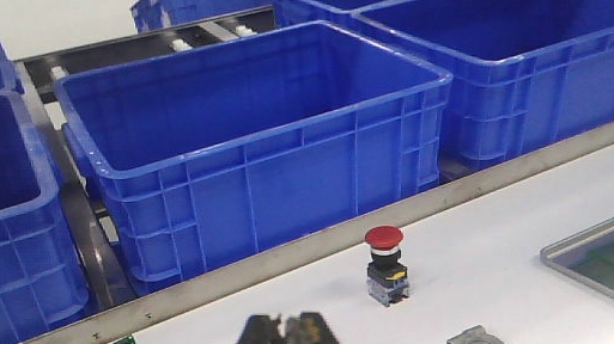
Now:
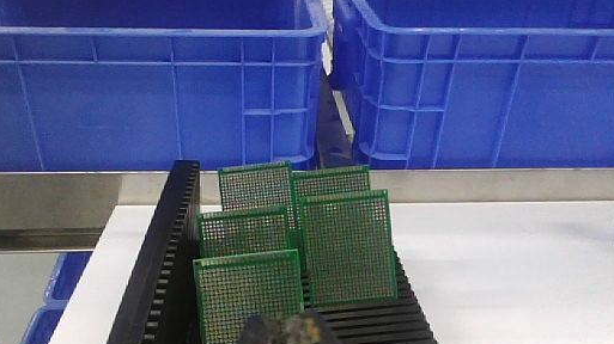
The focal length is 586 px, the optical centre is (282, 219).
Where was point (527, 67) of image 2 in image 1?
[253, 167]
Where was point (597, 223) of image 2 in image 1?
[353, 275]
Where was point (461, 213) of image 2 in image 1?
[242, 303]
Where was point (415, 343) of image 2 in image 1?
out of view
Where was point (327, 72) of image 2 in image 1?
[83, 184]
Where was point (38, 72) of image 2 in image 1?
out of view
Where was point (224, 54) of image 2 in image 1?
out of view
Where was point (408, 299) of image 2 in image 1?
out of view
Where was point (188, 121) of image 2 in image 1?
out of view
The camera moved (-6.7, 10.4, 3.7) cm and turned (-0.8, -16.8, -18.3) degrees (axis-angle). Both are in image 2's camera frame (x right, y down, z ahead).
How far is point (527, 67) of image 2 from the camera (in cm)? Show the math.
Match in image 1: (253, 167)
Lens distortion: small
Without the rotation = (253, 167) rotated by (0.8, 16.8, 18.3) degrees = (445, 178)
Disparity in y = 178 - 67 = 111 px
Pixels from centre = 178 - 219 = -41 px
Depth = (focal length * move down - pixels from centre * move ahead) / disparity = (586 * 10.4 - (-41) * 3.7) / 111 = (6094.4 - (-151.7)) / 111 = 6246.1 / 111 = 56.3 cm
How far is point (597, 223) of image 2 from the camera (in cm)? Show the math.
Match in image 1: (353, 275)
Lens distortion: small
Without the rotation = (353, 275) rotated by (0.8, 16.8, 18.3) degrees = (513, 321)
Disparity in y = 321 - 223 = 98 px
Pixels from centre = 321 - 219 = 102 px
Depth = (focal length * move down - pixels from centre * move ahead) / disparity = (586 * 10.4 - 102 * 3.7) / 98 = (6094.4 - 377.4) / 98 = 5717 / 98 = 58.3 cm
